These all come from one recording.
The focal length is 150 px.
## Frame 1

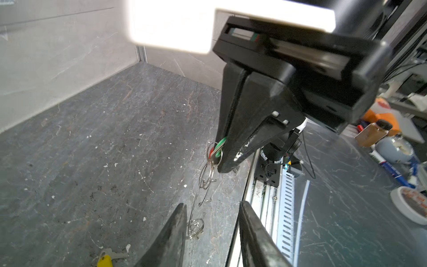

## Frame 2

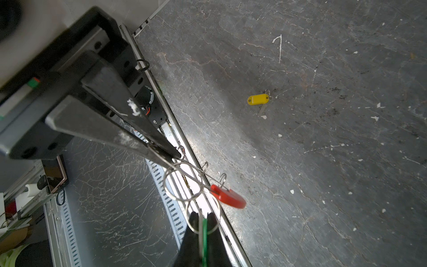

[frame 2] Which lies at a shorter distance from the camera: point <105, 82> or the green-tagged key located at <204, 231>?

The green-tagged key located at <204, 231>.

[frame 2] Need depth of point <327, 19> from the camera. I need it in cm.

Approx. 33.8 cm.

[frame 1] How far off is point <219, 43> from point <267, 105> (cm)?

Approx. 6.4 cm.

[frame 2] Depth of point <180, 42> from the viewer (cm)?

Approx. 46.3 cm.

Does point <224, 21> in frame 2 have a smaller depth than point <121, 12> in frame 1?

Yes.

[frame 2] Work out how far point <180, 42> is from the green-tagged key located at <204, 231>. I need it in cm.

Approx. 50.2 cm.

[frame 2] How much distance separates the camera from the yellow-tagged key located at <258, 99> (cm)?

Approx. 35.7 cm.

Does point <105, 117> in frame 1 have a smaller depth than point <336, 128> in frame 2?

No.

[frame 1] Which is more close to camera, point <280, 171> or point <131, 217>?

Point <131, 217>.

